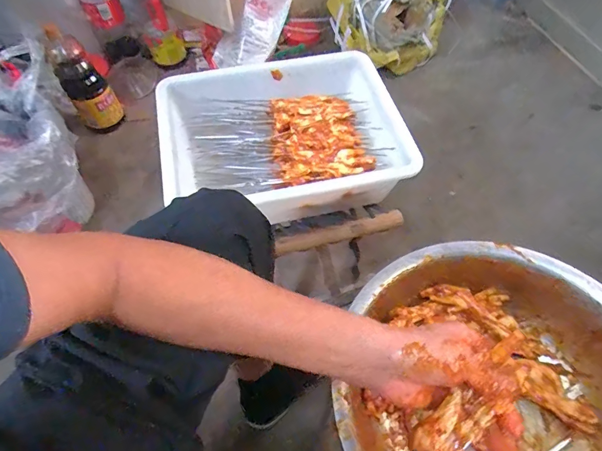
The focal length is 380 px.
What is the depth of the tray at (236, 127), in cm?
62.1
